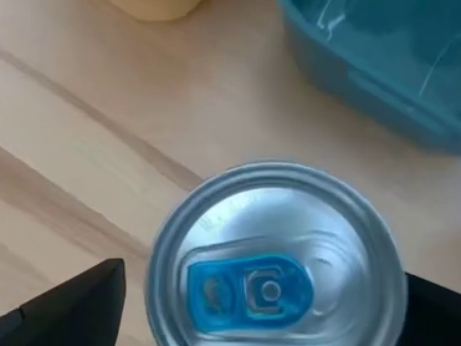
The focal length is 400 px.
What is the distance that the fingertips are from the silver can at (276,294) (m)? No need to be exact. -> 0.03
